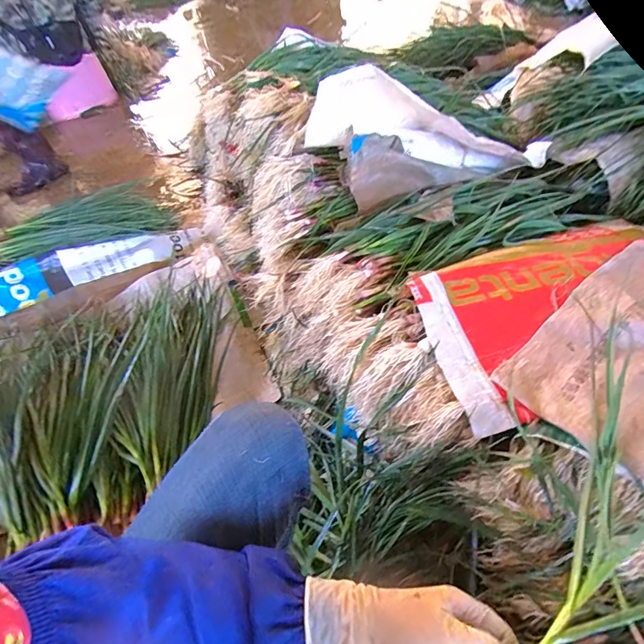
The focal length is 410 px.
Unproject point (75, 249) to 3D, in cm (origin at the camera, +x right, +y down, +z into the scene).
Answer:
(-65.4, -19.3, 109.2)

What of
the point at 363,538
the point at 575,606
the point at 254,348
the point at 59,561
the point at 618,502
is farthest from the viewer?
the point at 254,348

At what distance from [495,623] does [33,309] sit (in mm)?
1153

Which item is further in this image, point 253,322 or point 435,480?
point 253,322

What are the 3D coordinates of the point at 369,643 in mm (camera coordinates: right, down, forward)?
(38, 255, 326)

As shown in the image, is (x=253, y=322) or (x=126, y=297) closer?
(x=253, y=322)

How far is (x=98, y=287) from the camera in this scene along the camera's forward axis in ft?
3.680

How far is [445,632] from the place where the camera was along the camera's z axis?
0.315m

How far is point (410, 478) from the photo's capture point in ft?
2.024

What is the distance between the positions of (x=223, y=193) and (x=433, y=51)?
1.031 meters

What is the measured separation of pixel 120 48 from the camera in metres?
1.999

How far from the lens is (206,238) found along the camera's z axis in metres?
1.311

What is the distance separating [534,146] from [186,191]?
1115 millimetres

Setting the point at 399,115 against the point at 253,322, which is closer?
the point at 399,115

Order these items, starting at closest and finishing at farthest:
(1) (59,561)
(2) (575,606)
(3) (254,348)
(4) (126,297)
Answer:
(1) (59,561) < (2) (575,606) < (3) (254,348) < (4) (126,297)

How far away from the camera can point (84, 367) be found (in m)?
0.921

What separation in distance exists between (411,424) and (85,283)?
964 mm

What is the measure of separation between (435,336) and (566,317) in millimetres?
195

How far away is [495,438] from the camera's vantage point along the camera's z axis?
532 millimetres

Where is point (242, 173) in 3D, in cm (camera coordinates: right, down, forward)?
(-21.7, -40.5, 111.9)

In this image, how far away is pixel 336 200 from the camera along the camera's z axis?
35.90 inches

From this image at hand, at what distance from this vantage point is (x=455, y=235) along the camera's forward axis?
74.3 cm

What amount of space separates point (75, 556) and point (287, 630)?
172mm
